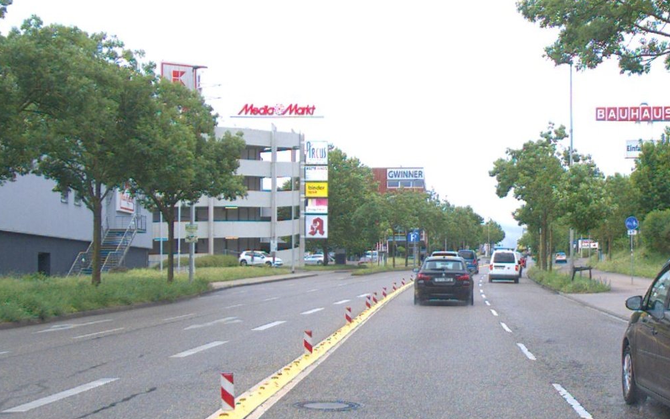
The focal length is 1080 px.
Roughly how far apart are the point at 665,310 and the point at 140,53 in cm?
3090

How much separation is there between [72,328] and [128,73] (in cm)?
1366

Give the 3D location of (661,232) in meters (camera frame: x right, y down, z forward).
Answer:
(22.45, 1.48, 72.67)

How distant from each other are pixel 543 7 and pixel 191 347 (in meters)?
8.78

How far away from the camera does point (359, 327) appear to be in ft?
75.4

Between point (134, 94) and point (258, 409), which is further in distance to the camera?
point (134, 94)

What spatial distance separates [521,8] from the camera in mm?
20289

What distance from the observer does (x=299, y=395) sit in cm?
1180

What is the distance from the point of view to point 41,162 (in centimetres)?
3850

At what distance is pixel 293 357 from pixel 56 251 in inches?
2342

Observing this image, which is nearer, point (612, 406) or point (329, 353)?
point (612, 406)

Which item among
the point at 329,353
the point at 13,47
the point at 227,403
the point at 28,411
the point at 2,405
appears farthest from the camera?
the point at 13,47

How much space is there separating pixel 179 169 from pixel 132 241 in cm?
4497

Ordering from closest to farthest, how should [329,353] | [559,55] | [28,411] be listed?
[28,411]
[329,353]
[559,55]

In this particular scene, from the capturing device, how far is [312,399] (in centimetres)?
1151

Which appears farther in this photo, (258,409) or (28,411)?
(28,411)

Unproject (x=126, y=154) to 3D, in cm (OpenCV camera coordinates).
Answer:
(-719, -181, 3867)

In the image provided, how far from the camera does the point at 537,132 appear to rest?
74873mm

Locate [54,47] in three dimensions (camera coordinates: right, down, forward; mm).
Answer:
(-7689, -4241, 31005)

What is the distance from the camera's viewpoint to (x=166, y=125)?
40248mm

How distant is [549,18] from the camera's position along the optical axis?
66.3 ft

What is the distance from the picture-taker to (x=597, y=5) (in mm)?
18492

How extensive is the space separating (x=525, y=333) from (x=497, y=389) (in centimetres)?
885
